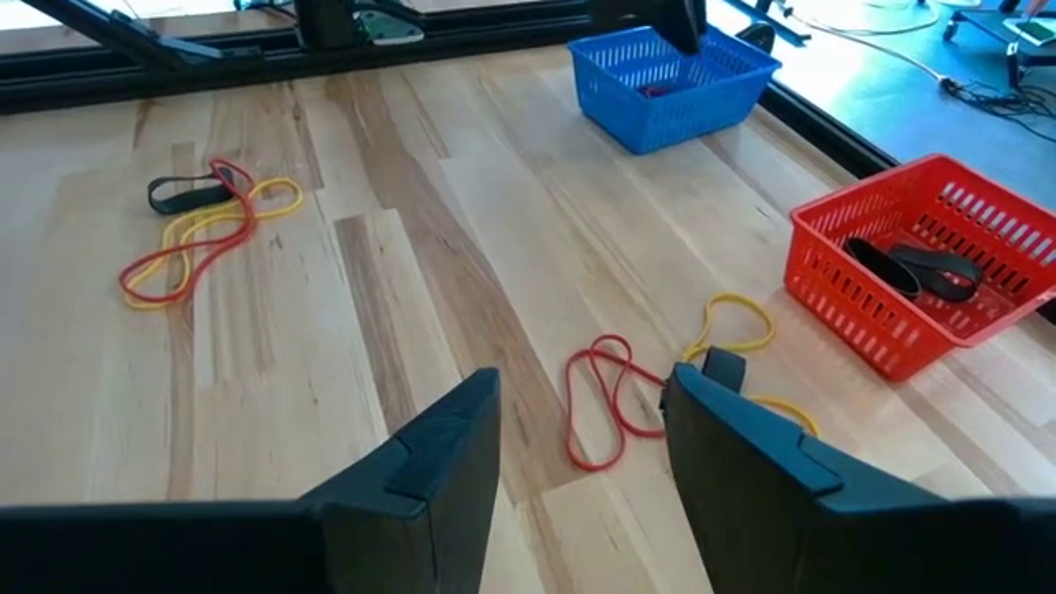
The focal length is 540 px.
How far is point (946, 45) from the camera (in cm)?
284.3
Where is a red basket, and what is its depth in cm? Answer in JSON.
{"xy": [929, 205], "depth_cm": 37.1}
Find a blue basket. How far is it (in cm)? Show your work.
Pixel: (629, 63)
Edges: (579, 102), (779, 62)
Span in pixels = √((779 − 579)² + (102 − 62)²) = 204 px
Real span ≈ 17.1 cm
Distance = focal length × real span / span in pixels = 540 × 17.1 / 204 = 45.3 cm
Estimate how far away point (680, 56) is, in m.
0.522
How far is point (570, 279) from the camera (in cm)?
34.4
